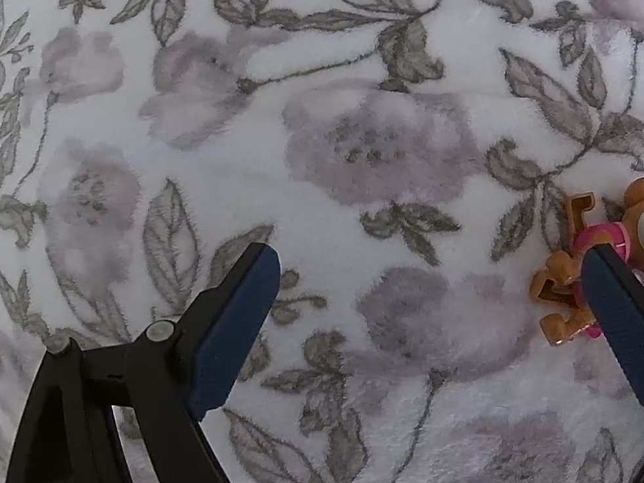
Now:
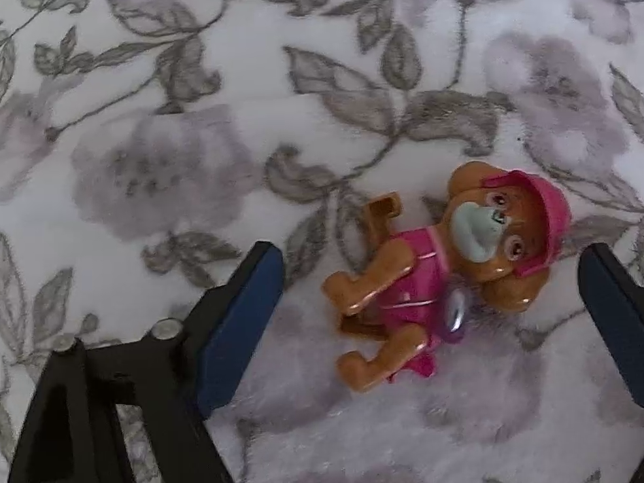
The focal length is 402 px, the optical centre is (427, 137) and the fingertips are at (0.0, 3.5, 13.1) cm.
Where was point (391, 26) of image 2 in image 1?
[584, 49]
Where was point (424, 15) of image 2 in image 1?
[608, 44]
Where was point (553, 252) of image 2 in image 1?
out of view
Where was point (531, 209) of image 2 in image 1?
out of view
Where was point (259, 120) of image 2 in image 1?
[485, 112]
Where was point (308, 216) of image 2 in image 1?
[520, 201]
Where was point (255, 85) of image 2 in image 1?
[476, 79]
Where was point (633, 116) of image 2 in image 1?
out of view
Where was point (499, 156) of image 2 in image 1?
out of view
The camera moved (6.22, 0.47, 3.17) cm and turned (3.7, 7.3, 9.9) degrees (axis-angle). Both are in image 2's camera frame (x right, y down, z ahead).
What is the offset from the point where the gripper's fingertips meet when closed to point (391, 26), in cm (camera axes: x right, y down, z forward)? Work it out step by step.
Match in image 1: (584, 49)
Lens distortion: too large to triangulate
Depth by eye: about 16.8 cm
Right of the camera: about -1.6 cm
Down from the camera: about -4.8 cm
Offset = (right, down, depth) - fingertips = (-1.6, -4.8, 16.8) - (0.0, 3.5, 13.1) = (-1.6, -8.3, 3.7) cm
Is that point where the fingertips would close? no
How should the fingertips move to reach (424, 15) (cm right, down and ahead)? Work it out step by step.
Match in image 1: (608, 44)
Lens distortion: too large to triangulate
Depth by eye: about 17.4 cm
Right of the camera: about -0.1 cm
Down from the camera: about -5.5 cm
Offset = (right, down, depth) - fingertips = (-0.1, -5.5, 17.4) - (0.0, 3.5, 13.1) = (-0.1, -9.0, 4.3) cm
Is that point where the fingertips would close? no
